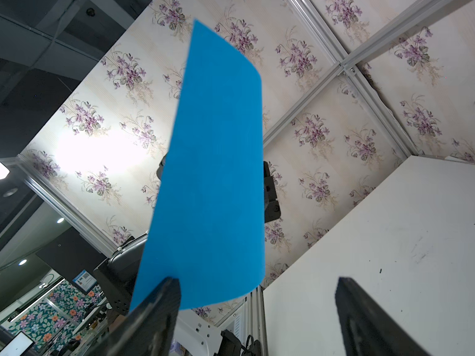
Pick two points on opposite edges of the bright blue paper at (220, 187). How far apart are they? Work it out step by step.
Physical size ≈ 13.7 cm
Edges: (193, 307), (249, 61)
Size in pixels = √((249 - 193)² + (307 - 61)²) = 252 px
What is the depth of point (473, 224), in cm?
42.1
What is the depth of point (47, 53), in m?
2.07
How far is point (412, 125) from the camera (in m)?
0.67
